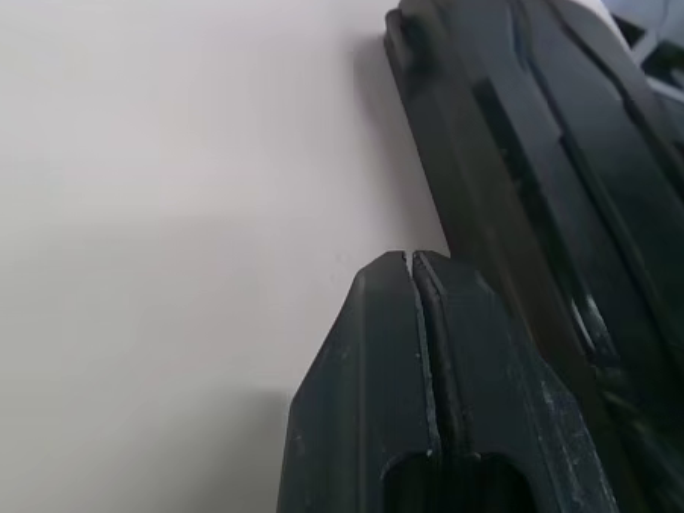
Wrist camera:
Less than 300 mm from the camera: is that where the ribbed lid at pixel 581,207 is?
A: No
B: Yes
B: Yes
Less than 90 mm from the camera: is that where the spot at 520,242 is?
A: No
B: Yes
A: No
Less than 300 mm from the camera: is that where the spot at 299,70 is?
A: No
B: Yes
B: Yes
